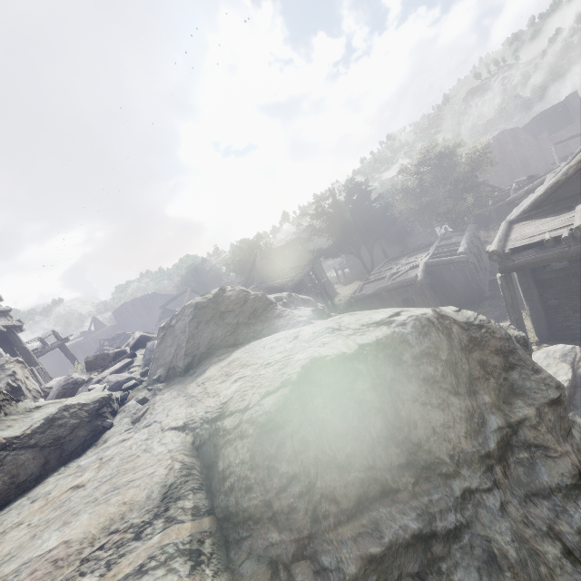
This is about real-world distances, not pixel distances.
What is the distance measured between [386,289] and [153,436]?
17980 mm

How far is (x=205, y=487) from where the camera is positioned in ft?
4.28

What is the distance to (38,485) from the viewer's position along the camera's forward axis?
1781 mm

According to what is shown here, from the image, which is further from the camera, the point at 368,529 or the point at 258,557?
the point at 368,529

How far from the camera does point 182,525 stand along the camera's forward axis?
108cm

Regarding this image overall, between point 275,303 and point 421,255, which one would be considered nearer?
point 275,303

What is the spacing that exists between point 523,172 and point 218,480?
248ft

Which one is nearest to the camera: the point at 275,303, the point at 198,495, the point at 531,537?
the point at 198,495

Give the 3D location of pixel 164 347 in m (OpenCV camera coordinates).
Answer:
(-1.31, 0.59, 3.04)

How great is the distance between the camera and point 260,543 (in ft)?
3.82

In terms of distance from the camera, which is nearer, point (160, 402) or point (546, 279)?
point (160, 402)

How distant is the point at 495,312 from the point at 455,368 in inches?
663

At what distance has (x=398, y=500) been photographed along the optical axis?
4.57 feet

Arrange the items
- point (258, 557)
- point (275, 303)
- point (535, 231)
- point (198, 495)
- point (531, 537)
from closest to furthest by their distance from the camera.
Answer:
point (258, 557), point (198, 495), point (531, 537), point (275, 303), point (535, 231)

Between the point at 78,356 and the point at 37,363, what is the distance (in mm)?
52522

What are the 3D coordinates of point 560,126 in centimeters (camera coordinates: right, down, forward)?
(5360, -3252, 5766)

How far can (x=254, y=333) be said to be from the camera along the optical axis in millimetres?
2770

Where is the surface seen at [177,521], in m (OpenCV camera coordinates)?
(-0.42, 0.85, 1.07)

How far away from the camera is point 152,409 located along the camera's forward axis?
2176 mm

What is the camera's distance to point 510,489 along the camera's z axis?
4.98ft

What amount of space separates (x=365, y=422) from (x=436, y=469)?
0.45m

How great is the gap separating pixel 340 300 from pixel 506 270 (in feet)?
76.3

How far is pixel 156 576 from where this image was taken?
90 cm
